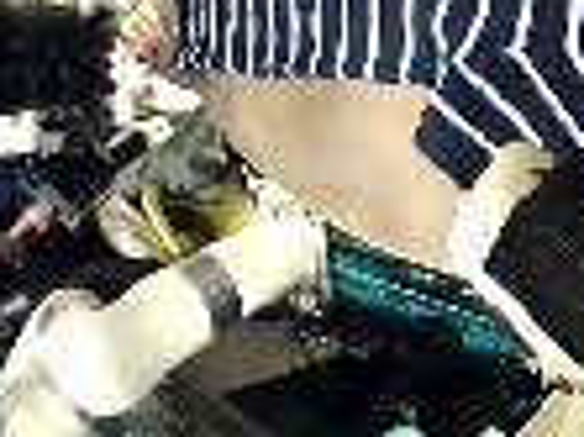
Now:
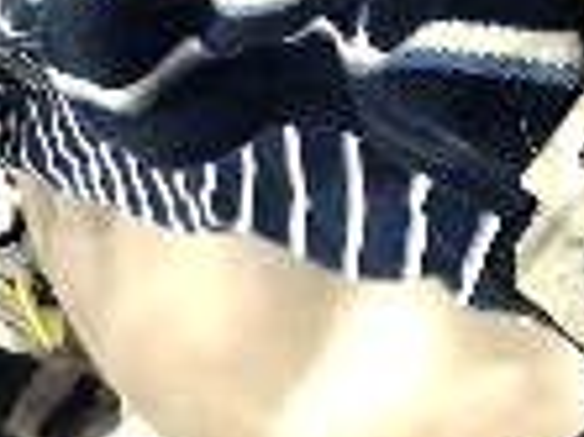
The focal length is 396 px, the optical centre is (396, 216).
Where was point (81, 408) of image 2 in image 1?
hidden
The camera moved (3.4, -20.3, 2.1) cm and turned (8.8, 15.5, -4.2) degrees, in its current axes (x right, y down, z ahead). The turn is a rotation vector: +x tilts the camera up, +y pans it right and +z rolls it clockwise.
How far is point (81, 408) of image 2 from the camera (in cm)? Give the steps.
Match in image 1: hidden, so can't triangulate
Depth by eye ≈ 115.6 cm
